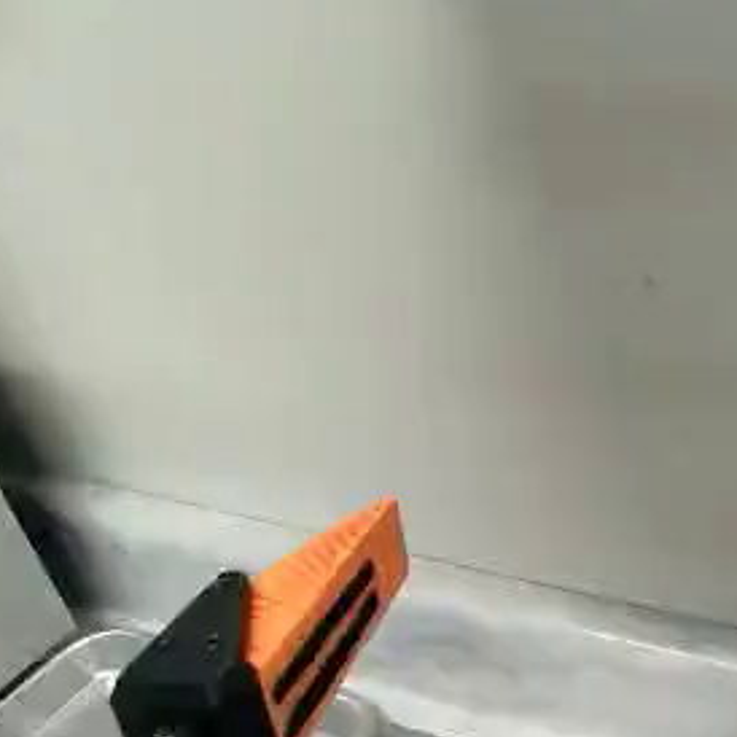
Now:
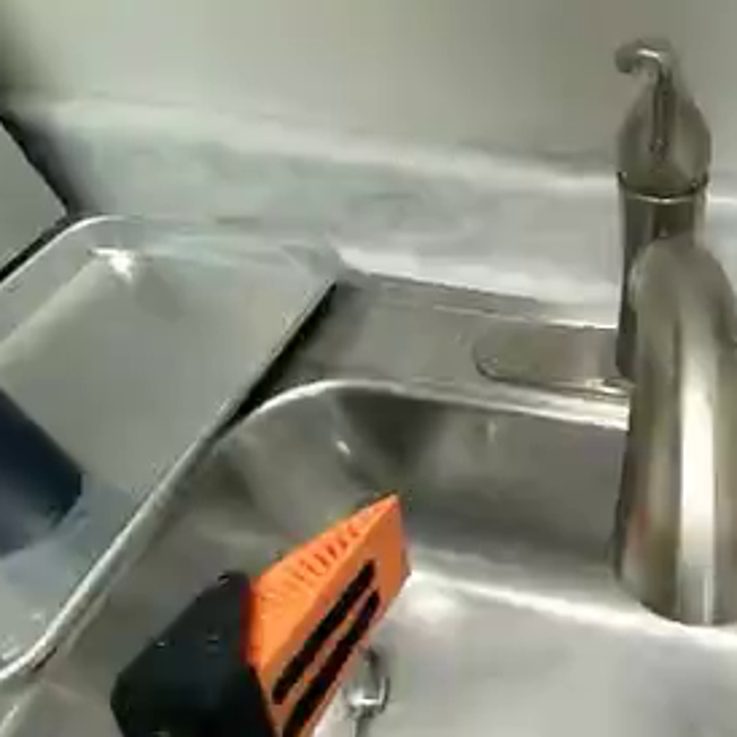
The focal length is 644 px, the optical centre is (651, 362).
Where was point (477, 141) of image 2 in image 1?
[560, 585]
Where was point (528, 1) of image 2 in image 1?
[645, 469]
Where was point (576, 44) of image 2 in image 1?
[696, 512]
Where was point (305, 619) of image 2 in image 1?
on the gripper
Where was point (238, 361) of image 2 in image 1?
out of view
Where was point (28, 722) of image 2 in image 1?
out of view
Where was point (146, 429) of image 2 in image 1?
out of view
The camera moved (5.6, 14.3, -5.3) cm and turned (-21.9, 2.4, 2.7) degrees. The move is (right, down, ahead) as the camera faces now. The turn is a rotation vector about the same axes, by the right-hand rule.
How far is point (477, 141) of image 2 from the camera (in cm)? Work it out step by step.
Match in image 1: (560, 585)
Lens distortion: small
Corrected for the turn = (560, 585) rotated by (21.9, -2.4, -2.7) degrees = (542, 336)
Shift in y = 336 − 141 = 195 px
Pixels from centre = 336 − 362 = -26 px
Depth = (focal length × move down − pixels from centre × move ahead) ÷ shift = (644 × 14.3 − (-26) × (-5.3)) ÷ 195 = (9209.2 − 137.8) ÷ 195 = 9071.4 ÷ 195 = 46.5 cm
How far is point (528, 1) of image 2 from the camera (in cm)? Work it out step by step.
Match in image 1: (645, 469)
Lens distortion: small
Corrected for the turn = (645, 469) rotated by (21.9, -2.4, -2.7) degrees = (617, 220)
Shift in y = 220 − 1 = 219 px
Pixels from centre = 220 − 362 = -142 px
Depth = (focal length × move down − pixels from centre × move ahead) ÷ shift = (644 × 14.3 − (-142) × (-5.3)) ÷ 219 = (9209.2 − 752.6) ÷ 219 = 8456.6 ÷ 219 = 38.6 cm
